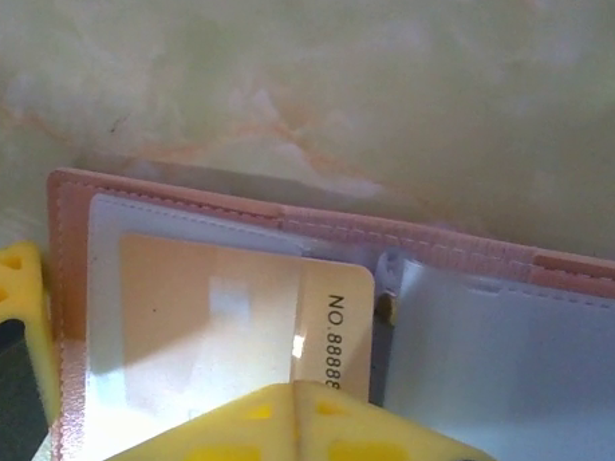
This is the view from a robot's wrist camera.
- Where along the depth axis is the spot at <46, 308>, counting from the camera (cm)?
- 10.6cm.
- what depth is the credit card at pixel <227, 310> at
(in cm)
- 10.5cm.
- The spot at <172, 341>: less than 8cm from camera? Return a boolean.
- False
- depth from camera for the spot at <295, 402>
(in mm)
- 83mm.
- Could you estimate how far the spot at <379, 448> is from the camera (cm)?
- 7.3cm.
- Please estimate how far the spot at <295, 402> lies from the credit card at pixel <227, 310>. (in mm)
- 29mm.
